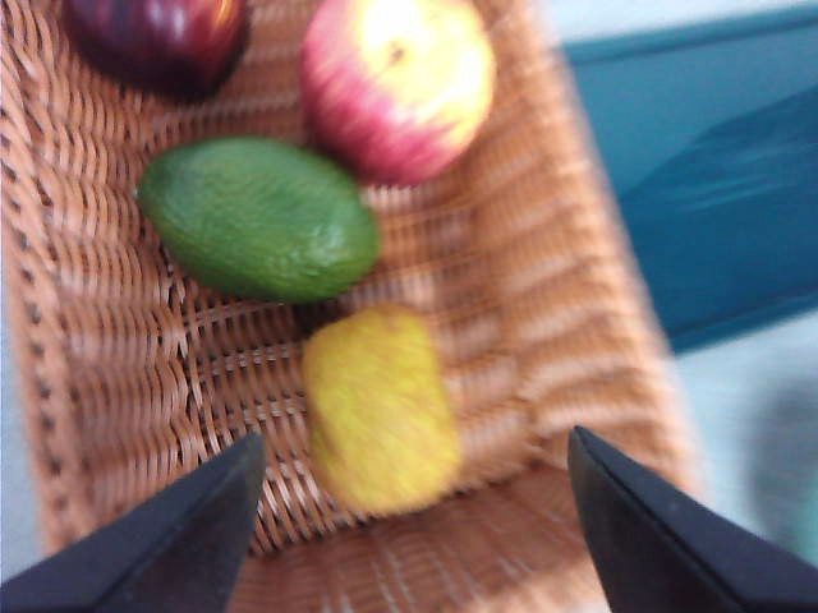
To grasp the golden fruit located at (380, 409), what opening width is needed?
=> approximately 48 millimeters
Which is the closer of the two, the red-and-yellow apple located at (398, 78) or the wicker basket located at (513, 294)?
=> the red-and-yellow apple
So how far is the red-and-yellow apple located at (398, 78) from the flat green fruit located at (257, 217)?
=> approximately 65 millimeters
